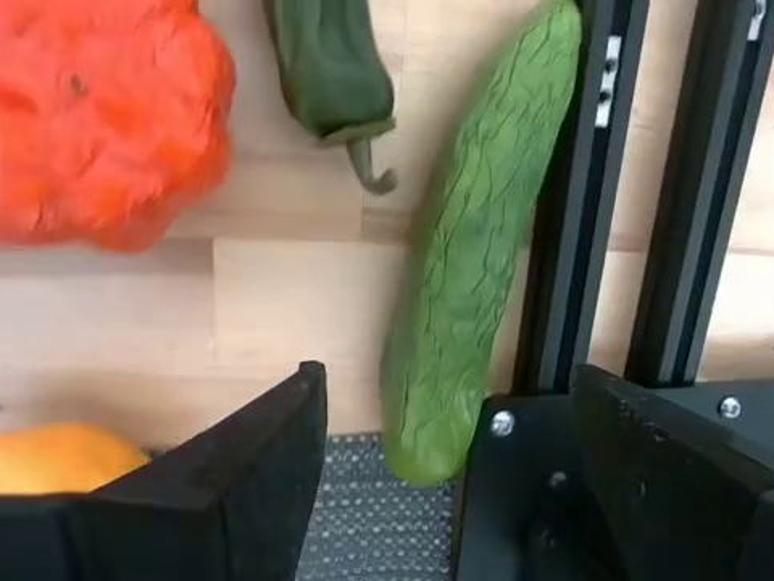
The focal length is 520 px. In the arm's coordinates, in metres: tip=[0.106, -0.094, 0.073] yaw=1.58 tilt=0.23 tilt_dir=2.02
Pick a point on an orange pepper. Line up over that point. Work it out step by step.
Orange pepper: at (65, 117)
Spot straight below the gripper: (384, 281)
Offset right in the image ~ -0.078 m
Offset up in the image ~ 0.054 m
Image right, in the arm's axes = (cos(yaw), sin(yaw)) = (cos(1.58), sin(1.58)) = (-0.009, 1.000)
Image up, in the arm's axes = (-sin(yaw), cos(yaw)) = (-1.000, -0.009)
Move = offset right * image right + offset up * image up = -0.078 * (-0.009, 1.000) + 0.054 * (-1.000, -0.009) = (-0.053, -0.078) m
Target = tip + move = (0.106, -0.094) + (-0.053, -0.078) = (0.053, -0.172) m
Length of the move = sqrt((-0.053)**2 + (-0.078)**2) = 0.094 m
Lined up already (within 0.02 m)? 0.094 >= 0.02, so no
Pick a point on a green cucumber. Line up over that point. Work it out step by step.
Green cucumber: at (474, 267)
Spot straight below the gripper: (384, 281)
Offset right in the image ~ 0.025 m
Offset up in the image ~ 0.011 m
Image right, in the arm's axes = (cos(yaw), sin(yaw)) = (cos(1.58), sin(1.58)) = (-0.009, 1.000)
Image up, in the arm's axes = (-sin(yaw), cos(yaw)) = (-1.000, -0.009)
Move = offset right * image right + offset up * image up = 0.025 * (-0.009, 1.000) + 0.011 * (-1.000, -0.009) = (-0.011, 0.025) m
Target = tip + move = (0.106, -0.094) + (-0.011, 0.025) = (0.095, -0.069) m
Length of the move = sqrt((-0.011)**2 + 0.025**2) = 0.027 m
Lined up already (within 0.02 m)? 0.027 >= 0.02, so no
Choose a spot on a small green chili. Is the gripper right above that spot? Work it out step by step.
Small green chili: at (326, 70)
Spot straight below the gripper: (384, 281)
Offset right in the image ~ -0.021 m
Offset up in the image ~ 0.068 m
Image right, in the arm's axes = (cos(yaw), sin(yaw)) = (cos(1.58), sin(1.58)) = (-0.009, 1.000)
Image up, in the arm's axes = (-sin(yaw), cos(yaw)) = (-1.000, -0.009)
Move = offset right * image right + offset up * image up = -0.021 * (-0.009, 1.000) + 0.068 * (-1.000, -0.009) = (-0.068, -0.022) m
Target = tip + move = (0.106, -0.094) + (-0.068, -0.022) = (0.038, -0.116) m
Length of the move = sqrt((-0.068)**2 + (-0.022)**2) = 0.071 m
Lined up (within 0.02 m)? 0.071 >= 0.02, so no
